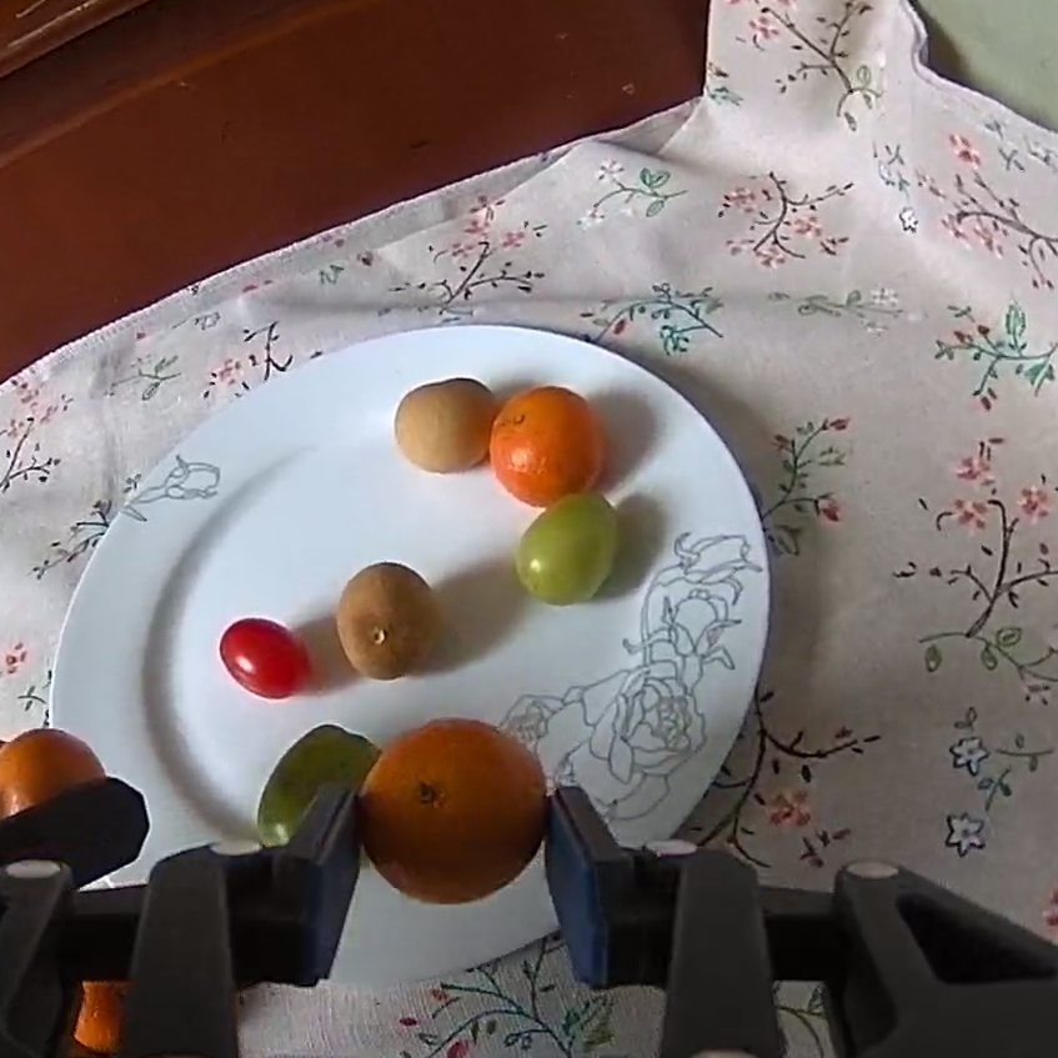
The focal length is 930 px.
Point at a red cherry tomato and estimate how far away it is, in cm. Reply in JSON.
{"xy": [267, 658], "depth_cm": 24.1}
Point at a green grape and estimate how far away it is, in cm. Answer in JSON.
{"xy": [567, 550], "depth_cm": 22.8}
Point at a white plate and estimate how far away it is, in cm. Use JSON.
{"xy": [161, 625], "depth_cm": 27.4}
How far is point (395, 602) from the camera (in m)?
0.230
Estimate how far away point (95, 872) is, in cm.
15.6
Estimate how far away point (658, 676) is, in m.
0.215
